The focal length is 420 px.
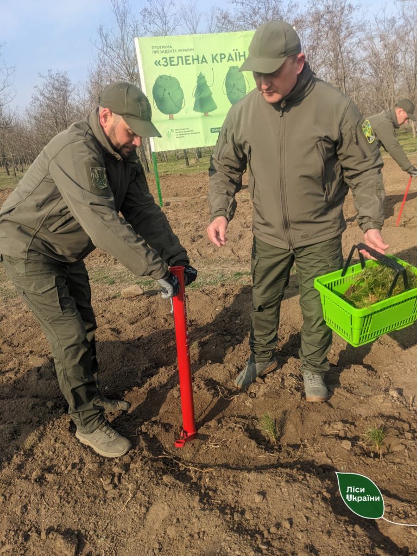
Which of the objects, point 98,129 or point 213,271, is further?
point 213,271

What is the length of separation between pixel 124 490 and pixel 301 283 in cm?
179

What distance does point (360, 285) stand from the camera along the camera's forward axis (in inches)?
102

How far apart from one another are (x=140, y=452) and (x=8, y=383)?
62.0 inches

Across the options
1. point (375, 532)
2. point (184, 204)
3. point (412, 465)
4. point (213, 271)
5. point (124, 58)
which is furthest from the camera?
point (124, 58)

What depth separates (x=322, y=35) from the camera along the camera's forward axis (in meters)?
20.9

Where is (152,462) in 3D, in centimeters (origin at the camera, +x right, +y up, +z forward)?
(-36, -118, 269)

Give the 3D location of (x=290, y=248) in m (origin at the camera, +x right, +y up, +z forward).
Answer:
(0.57, 0.20, 2.90)

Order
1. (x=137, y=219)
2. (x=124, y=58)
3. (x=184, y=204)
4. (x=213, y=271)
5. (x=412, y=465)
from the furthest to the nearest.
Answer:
(x=124, y=58) > (x=184, y=204) > (x=213, y=271) > (x=137, y=219) > (x=412, y=465)

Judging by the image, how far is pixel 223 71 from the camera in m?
9.34

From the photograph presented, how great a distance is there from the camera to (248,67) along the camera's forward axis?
2.39 m

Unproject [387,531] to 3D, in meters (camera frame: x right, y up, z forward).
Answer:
(0.88, -1.24, 2.06)

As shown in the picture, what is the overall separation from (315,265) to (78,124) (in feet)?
5.75

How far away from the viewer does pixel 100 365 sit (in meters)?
3.86

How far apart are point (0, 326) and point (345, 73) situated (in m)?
21.4

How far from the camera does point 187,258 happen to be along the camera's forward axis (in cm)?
309

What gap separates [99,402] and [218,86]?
8.26 m

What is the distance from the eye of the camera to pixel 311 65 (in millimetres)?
20688

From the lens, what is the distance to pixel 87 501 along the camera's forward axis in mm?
2459

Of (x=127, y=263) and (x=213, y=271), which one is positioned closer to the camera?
(x=127, y=263)

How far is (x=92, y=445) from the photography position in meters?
2.83

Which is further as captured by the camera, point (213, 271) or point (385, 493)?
point (213, 271)

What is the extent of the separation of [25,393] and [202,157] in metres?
25.4
